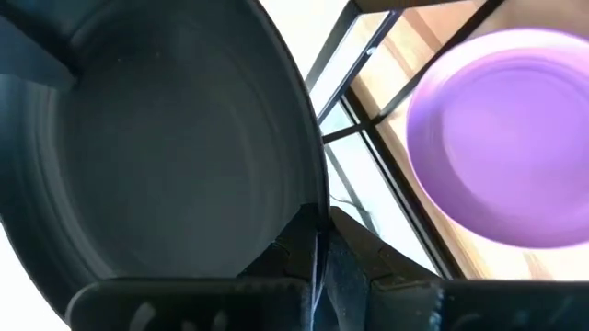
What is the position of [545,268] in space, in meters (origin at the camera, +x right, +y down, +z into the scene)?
(0.241, 0.098, 0.285)

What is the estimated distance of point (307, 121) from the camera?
8.7 cm

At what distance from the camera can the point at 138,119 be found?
0.492 feet

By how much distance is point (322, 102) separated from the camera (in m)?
0.270

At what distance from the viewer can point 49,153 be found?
164 mm

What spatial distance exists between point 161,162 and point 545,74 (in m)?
0.295

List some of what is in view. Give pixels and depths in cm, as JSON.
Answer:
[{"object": "purple plate", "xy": [505, 137], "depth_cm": 28.0}]

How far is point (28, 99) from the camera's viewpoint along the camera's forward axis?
0.154 metres

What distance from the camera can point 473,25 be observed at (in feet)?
0.913

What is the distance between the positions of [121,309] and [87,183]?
0.534 ft

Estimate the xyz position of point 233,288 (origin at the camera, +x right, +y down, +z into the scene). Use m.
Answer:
(-0.007, 0.014, 0.035)

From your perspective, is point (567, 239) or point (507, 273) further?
point (507, 273)

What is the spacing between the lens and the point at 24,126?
15.7 cm

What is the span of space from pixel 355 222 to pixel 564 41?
0.235m

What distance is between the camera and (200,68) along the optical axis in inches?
5.08

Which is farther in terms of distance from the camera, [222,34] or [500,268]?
[500,268]

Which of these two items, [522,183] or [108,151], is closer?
[108,151]

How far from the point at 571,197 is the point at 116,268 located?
13.63 inches
